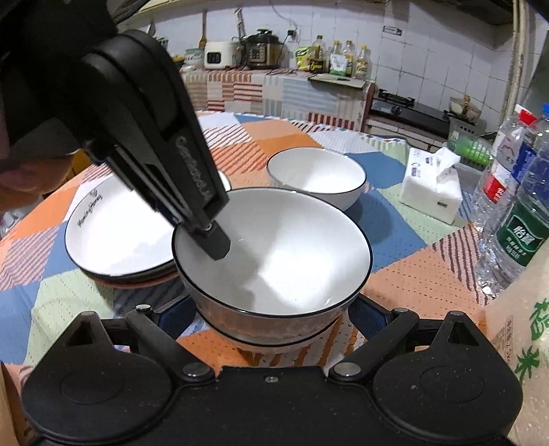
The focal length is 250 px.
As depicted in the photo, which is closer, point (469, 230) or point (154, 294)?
point (154, 294)

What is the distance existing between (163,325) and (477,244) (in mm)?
393

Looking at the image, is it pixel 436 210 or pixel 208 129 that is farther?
pixel 208 129

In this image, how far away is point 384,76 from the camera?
4.141ft

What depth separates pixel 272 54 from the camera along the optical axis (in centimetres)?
130.7

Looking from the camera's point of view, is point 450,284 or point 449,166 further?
point 449,166

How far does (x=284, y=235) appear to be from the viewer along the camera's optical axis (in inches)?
7.16

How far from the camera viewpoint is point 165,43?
155.9 cm

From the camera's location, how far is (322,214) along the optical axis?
0.567 ft

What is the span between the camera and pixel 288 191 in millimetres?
180

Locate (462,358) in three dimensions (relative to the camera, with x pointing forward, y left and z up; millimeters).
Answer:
(50, -53, -33)

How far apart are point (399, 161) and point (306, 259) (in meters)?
0.39

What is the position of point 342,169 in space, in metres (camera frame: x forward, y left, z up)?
(0.322, -0.096, 0.091)

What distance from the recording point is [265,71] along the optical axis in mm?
1311

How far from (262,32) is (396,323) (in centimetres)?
177.4

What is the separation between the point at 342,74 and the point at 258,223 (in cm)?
153.4

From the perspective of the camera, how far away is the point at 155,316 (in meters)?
0.09

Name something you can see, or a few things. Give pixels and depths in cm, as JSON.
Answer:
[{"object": "white plate", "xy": [117, 233], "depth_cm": 26.3}, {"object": "kitchen counter", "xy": [275, 89], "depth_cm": 121.0}, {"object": "tissue pack", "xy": [432, 192], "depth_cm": 30.4}]
